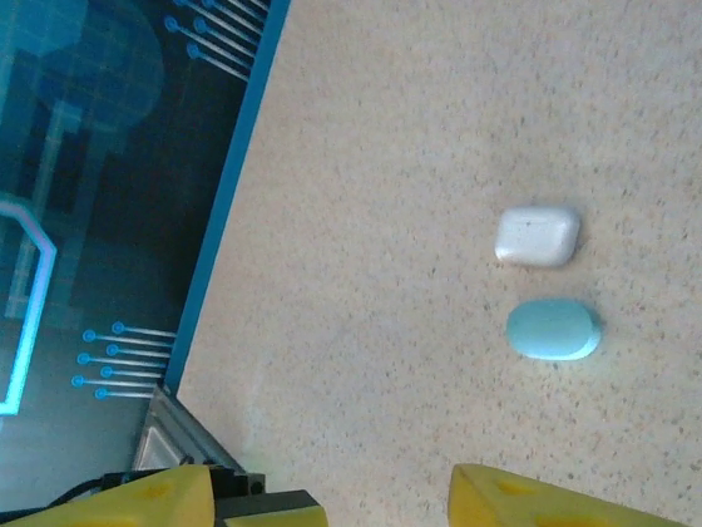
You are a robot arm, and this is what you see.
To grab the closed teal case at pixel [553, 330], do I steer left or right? Right
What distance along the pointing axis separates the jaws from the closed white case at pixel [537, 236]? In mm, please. About 271 mm
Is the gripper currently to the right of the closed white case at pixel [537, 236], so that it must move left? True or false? False
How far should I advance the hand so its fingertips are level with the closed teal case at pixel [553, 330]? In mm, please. About 220 mm
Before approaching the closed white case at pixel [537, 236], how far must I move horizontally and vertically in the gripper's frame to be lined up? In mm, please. 152 mm right / 39 mm down
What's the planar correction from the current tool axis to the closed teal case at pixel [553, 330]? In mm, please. 153 mm right / 88 mm down
